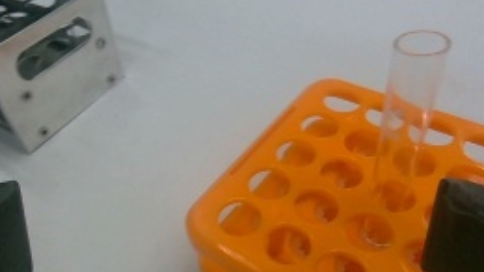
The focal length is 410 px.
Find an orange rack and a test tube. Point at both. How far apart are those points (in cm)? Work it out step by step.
Orange rack: pixel (308, 250), depth ≈ 15.5 cm
Test tube: pixel (419, 49), depth ≈ 12.1 cm
Gap in the image plane ≈ 6.9 cm
Depth gap = 15.5 − 12.1 = 3.4 cm
Straight-line distance = √(gap in the image plane² + depth gap²) = √(6.9² + 3.4²) = 7.7 cm
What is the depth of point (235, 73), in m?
0.313
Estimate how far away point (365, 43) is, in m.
0.318
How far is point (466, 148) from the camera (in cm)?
18.9
